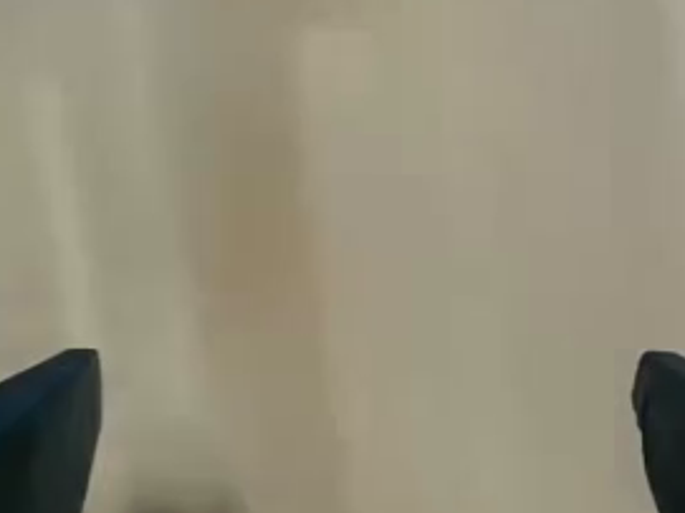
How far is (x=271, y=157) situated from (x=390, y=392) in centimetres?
9.8

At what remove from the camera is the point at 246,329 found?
11.87 inches

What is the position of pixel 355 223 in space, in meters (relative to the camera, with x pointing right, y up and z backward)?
(0.004, 0.012, -0.303)

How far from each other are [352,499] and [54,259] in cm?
14.2

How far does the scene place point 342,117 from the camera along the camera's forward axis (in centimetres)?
30.0

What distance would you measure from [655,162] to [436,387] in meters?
0.119

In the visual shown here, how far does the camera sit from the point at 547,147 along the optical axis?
309 mm

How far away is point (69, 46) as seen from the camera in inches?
11.32

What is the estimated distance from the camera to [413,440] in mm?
311

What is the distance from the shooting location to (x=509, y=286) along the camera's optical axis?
311mm

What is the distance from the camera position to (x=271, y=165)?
11.75 inches

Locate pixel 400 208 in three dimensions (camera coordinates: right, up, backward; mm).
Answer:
(21, 18, -305)

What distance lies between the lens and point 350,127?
301mm

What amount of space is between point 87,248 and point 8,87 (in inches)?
2.53

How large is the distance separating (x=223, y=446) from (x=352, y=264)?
83 mm

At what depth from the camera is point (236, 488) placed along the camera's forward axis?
0.305 metres

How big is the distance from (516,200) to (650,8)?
87 mm

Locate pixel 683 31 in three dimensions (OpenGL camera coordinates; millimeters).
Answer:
(127, 84, -311)
